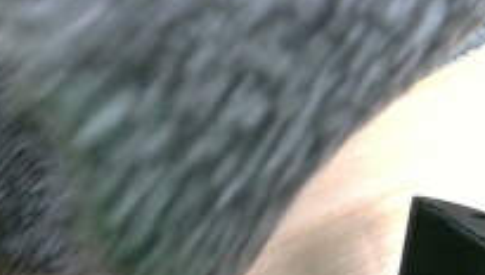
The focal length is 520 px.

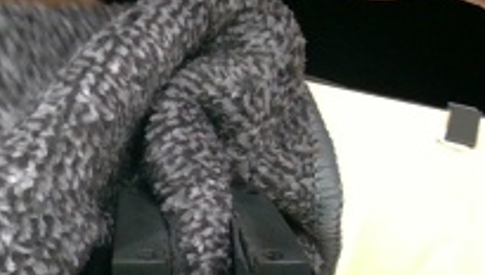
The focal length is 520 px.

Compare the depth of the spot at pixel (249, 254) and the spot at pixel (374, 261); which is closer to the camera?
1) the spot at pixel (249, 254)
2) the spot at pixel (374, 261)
1
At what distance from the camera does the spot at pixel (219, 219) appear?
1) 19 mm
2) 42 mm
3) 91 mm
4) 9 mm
3
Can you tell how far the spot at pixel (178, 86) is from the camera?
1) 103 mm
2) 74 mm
1
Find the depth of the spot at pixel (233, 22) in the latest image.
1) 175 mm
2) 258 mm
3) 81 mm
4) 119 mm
4
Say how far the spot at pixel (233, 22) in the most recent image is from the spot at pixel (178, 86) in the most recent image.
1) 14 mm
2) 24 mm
2
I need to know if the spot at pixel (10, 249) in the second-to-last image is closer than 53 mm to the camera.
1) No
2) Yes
1
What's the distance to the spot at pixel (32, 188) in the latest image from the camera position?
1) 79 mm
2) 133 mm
1
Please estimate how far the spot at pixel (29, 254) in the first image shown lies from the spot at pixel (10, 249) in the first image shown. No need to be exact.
4 mm
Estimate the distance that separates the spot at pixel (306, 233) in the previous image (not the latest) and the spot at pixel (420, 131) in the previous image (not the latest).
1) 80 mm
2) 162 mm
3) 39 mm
3
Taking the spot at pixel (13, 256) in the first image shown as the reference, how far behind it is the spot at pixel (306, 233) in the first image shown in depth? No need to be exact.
29 mm
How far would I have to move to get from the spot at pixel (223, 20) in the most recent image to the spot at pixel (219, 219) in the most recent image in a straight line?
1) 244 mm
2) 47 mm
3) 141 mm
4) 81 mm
2
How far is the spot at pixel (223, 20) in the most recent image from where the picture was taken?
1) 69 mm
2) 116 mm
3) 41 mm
2
